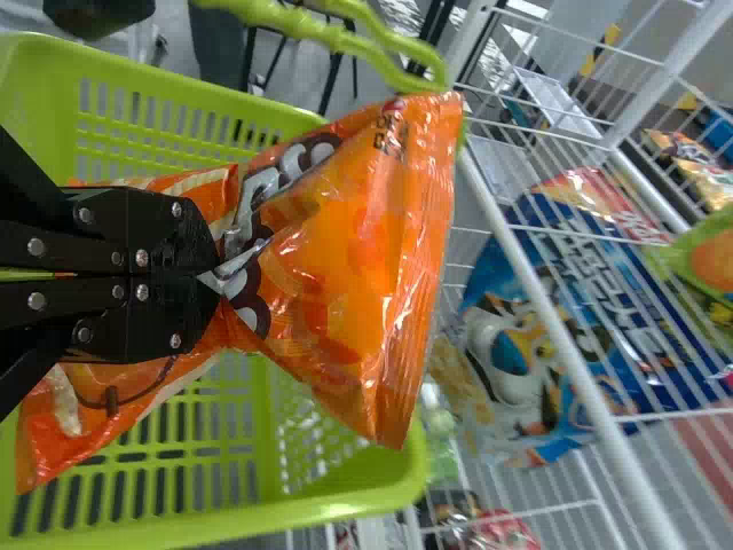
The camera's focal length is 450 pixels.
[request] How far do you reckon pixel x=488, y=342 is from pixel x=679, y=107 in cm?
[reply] 166.1 cm
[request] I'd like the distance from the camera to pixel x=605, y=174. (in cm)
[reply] 51.4 cm
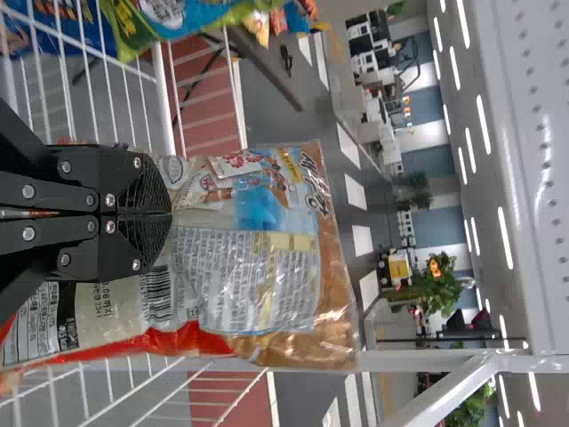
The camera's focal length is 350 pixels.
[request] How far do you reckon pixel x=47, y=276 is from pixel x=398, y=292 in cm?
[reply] 735.4 cm
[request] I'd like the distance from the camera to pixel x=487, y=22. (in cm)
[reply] 29.9 cm
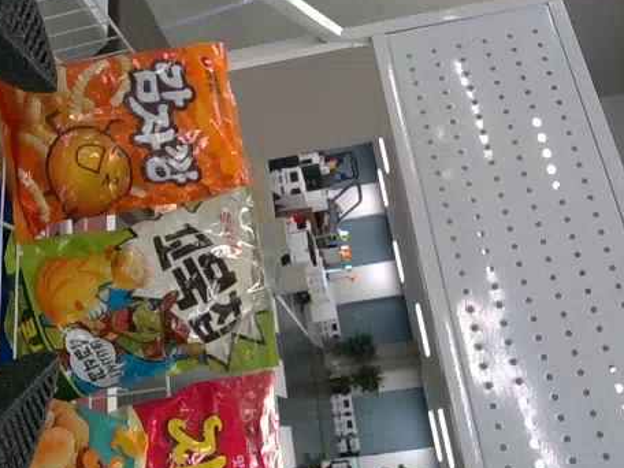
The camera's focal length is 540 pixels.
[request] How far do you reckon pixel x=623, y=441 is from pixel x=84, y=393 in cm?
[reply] 43.0 cm
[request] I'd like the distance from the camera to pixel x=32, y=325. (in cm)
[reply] 42.6 cm
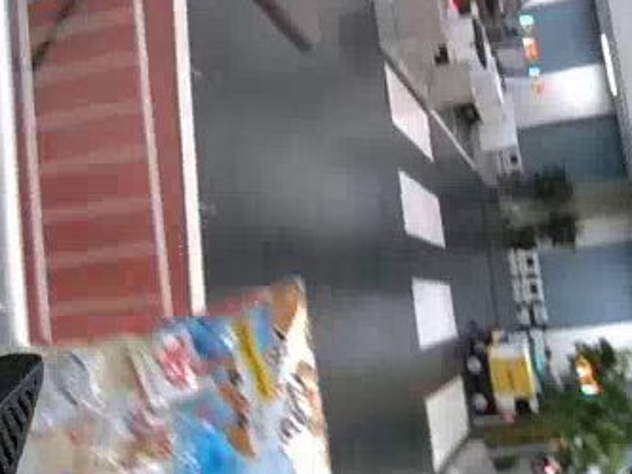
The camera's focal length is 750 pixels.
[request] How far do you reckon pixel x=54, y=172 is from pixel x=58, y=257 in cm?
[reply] 4.9 cm
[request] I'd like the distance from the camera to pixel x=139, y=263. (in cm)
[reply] 41.7 cm
